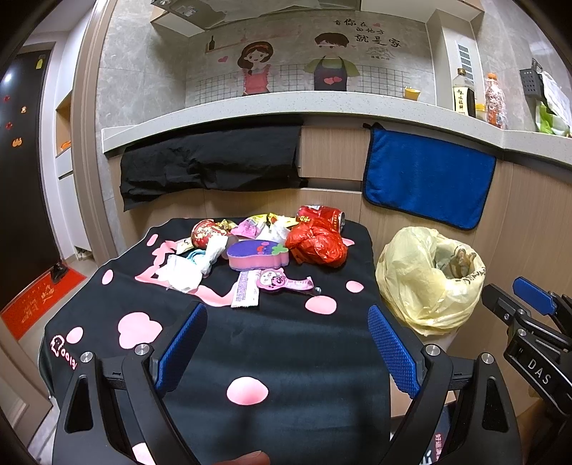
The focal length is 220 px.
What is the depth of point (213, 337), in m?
0.253
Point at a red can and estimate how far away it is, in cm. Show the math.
Location: (306, 212)
Edge pixels: (298, 209), (344, 222)
Span in pixels = √((344 - 298)² + (222 - 209)²) = 48 px
Physical span ≈ 10.9 cm
Distance = focal length · physical span / span in pixels = 220 · 10.9 / 48 = 50.0 cm
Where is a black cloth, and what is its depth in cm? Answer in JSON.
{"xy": [245, 158], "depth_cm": 48.6}
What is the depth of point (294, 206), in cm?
55.9
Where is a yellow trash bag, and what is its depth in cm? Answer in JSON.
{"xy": [418, 268], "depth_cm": 32.8}
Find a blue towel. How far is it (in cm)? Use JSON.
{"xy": [429, 178], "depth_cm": 43.5}
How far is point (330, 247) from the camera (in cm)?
35.7
